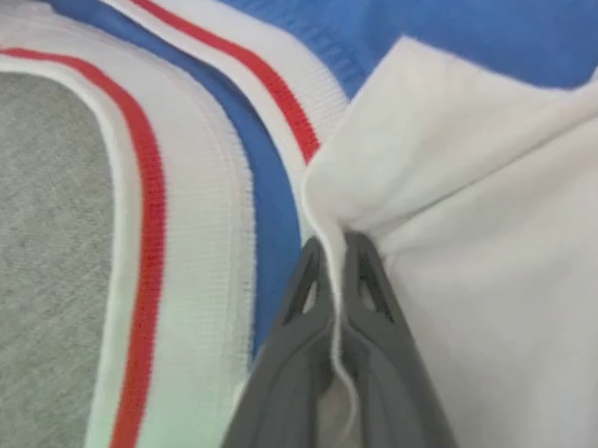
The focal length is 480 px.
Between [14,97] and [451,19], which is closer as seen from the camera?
[451,19]

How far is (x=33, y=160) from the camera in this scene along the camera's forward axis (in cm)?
13.0

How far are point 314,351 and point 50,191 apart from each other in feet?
0.279

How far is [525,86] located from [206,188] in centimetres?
7.2

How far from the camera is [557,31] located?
3.83 inches

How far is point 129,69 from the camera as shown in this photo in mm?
119

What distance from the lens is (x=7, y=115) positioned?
137mm

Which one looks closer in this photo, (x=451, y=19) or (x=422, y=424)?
(x=422, y=424)

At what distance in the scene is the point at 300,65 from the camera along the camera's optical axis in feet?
0.360

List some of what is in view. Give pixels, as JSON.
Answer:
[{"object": "folded sleeve", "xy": [517, 268]}]

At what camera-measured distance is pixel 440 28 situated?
0.342 feet

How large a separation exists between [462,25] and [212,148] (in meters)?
0.063

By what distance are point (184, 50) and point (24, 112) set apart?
51mm

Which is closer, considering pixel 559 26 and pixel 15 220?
pixel 559 26

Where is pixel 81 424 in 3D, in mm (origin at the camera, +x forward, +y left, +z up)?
(109, 45, -41)

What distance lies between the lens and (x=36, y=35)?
129mm

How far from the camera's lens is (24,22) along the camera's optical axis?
5.22 inches

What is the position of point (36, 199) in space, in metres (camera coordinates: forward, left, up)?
(0.126, 0.064, 0.006)
